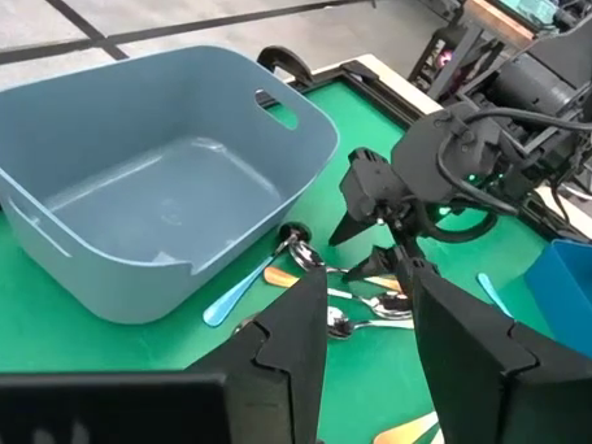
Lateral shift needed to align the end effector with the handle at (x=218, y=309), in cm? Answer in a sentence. To line the gripper up with the handle at (x=218, y=309), it needs to move 11.0 centimeters left.
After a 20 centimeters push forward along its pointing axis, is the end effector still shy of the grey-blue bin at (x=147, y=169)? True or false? True.
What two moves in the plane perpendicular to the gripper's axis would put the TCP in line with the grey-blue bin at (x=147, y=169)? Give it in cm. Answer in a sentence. The in-plane displacement from the gripper axis to the grey-blue bin at (x=147, y=169) amounts to 20.3 centimeters left and 5.0 centimeters down.
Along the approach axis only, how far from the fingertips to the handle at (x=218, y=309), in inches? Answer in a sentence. The approach depth from the fingertips to the handle at (x=218, y=309) is about 8.7 inches.
